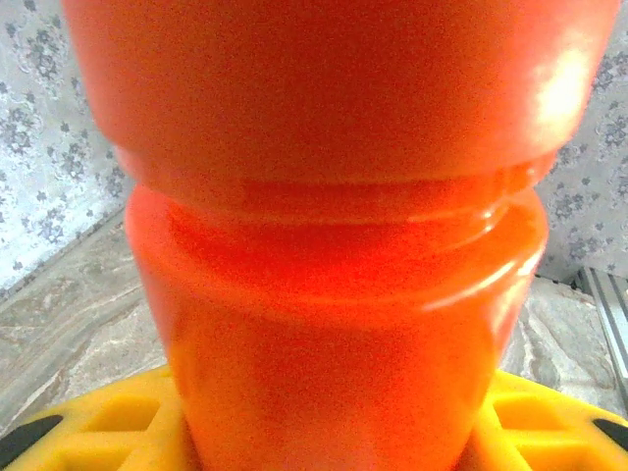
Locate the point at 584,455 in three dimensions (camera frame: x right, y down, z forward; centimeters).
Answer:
(3.8, 3.2, 5.5)

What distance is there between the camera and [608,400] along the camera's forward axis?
18.06 inches

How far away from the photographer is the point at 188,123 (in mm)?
41

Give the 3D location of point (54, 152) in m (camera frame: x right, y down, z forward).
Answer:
(-0.315, -0.099, 0.453)

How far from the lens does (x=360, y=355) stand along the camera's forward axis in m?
0.046

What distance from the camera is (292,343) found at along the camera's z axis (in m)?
0.046

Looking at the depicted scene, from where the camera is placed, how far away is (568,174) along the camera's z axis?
0.580 m

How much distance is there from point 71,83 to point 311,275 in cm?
52.8

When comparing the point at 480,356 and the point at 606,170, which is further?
the point at 606,170

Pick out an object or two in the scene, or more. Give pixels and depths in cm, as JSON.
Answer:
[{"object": "bottle", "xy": [335, 244], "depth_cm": 4.7}]

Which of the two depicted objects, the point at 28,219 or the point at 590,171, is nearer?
the point at 28,219

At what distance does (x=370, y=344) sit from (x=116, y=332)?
453 millimetres

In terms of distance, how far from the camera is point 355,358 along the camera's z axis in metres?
0.046

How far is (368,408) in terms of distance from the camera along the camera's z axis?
0.050 meters

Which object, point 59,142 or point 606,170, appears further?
point 606,170

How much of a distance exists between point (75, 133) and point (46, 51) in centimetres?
9.7

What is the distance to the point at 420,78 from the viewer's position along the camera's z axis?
37 millimetres

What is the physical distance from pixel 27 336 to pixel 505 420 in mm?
486
